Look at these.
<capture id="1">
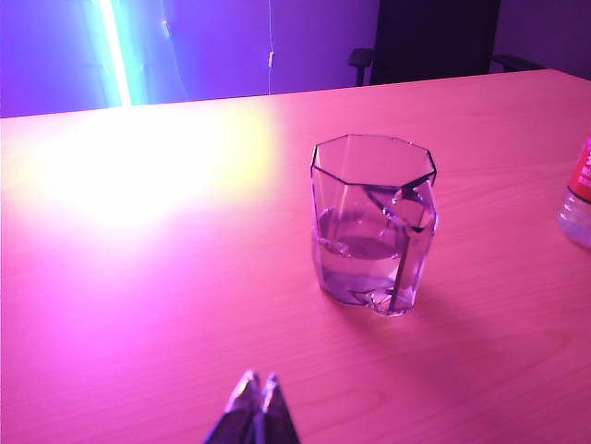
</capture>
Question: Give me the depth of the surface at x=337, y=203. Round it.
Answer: about 0.25 m

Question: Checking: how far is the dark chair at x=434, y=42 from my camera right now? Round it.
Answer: about 1.65 m

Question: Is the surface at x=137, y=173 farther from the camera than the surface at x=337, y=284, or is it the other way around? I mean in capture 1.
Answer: the surface at x=137, y=173

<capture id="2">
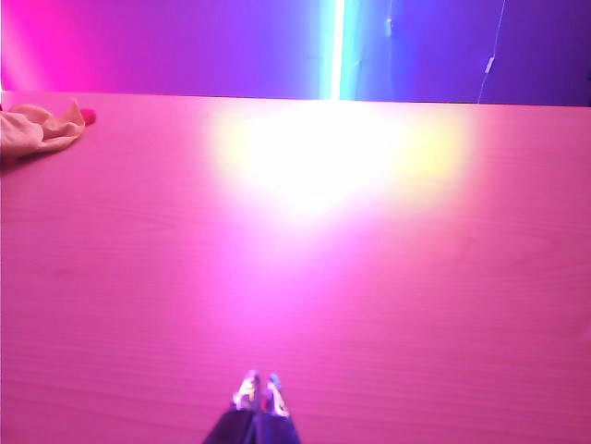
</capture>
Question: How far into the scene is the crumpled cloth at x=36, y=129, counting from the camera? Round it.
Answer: about 0.52 m

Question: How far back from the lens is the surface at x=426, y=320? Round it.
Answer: about 0.29 m

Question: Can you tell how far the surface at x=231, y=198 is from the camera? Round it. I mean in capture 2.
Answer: about 0.43 m

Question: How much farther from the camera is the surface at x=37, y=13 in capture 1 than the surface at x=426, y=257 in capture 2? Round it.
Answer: 1.10 m

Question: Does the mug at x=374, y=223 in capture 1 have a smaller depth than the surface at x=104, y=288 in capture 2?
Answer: yes

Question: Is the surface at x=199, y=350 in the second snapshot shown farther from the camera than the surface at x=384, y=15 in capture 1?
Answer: no

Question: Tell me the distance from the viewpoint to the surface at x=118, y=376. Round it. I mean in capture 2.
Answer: about 0.25 m

